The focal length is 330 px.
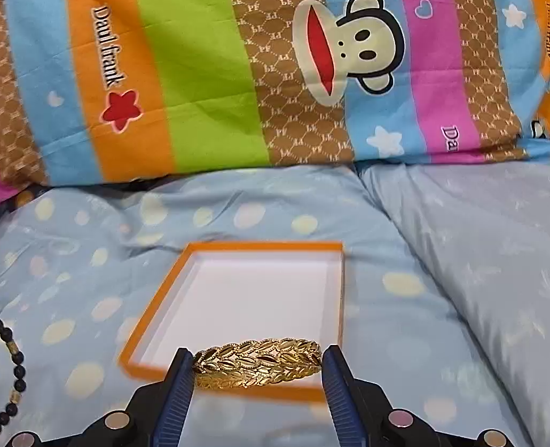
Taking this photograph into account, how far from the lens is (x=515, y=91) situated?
0.525 metres

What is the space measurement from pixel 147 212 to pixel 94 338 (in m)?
0.255

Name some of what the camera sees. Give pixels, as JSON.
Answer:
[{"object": "gold leaf-pattern bangle", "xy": [257, 362]}]

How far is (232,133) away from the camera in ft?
1.728

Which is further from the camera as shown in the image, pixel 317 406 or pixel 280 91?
pixel 280 91

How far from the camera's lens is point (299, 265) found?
41.3 centimetres

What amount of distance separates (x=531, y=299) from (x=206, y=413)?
34.1cm

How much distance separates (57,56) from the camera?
421mm

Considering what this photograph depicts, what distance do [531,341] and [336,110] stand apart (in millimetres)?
445

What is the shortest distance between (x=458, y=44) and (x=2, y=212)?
98.3 cm

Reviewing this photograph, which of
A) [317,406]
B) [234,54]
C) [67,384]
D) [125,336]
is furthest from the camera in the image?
[234,54]

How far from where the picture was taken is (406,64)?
508 millimetres

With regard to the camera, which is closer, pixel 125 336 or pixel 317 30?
pixel 125 336

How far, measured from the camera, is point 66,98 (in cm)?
45.4

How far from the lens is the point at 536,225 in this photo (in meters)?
0.367

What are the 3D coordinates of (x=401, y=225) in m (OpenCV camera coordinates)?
(0.176, -0.002, 0.439)

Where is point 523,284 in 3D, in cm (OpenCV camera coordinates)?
(27.2, 5.4, 28.1)

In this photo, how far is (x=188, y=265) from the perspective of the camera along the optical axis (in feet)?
1.401
